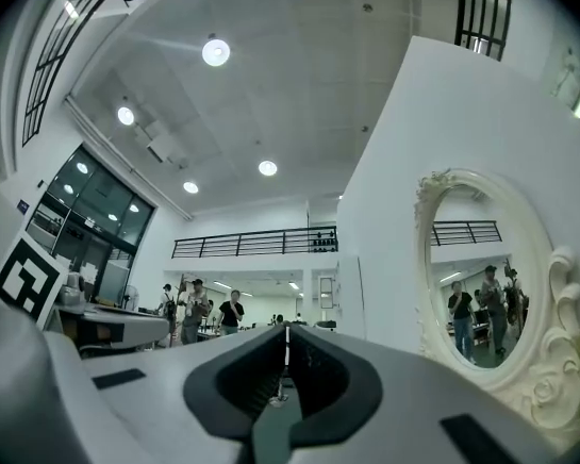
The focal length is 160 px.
Estimate depth: the spot at (x=175, y=159). Measure in centimeters. Round it. Say it as you would aloud.
Answer: Four hundred twenty-nine centimetres
Depth check: is the spot at (x=379, y=298) in front of the spot at (x=285, y=311) from the camera's point of view?
Answer: Yes
If you measured from the camera, would the spot at (x=279, y=212) or the spot at (x=431, y=263) be closer?
Answer: The spot at (x=431, y=263)
Work out how far the spot at (x=152, y=186) is from the camera's viewpoint. Measure in centimeters. Round it. Say it as you would aloud.
Answer: Four hundred thirty-seven centimetres
Could you work out the distance between the spot at (x=152, y=186) and the spot at (x=285, y=311)? Measure in centimeters. Round it. Say it as you would aloud.
Answer: Six hundred twenty-one centimetres
